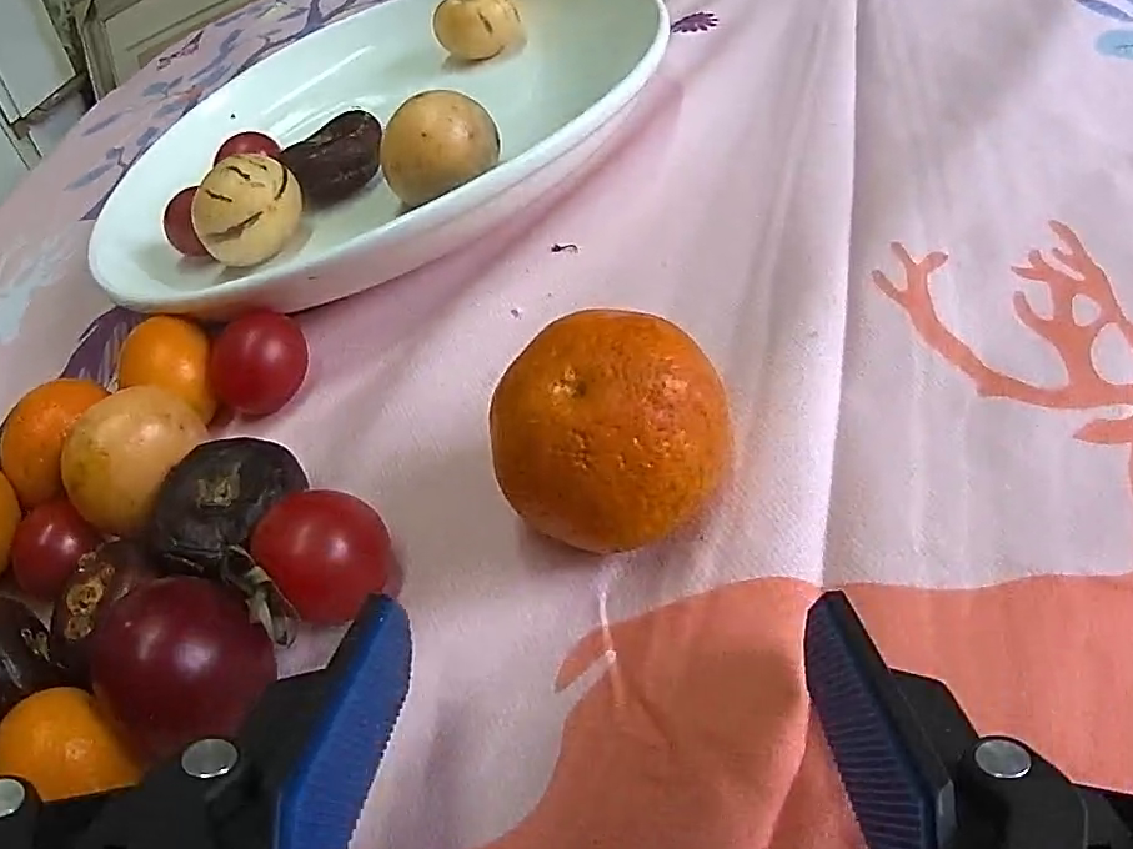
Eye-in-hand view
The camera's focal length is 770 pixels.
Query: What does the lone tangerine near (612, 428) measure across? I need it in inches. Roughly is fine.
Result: 2
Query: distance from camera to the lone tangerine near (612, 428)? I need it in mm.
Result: 133
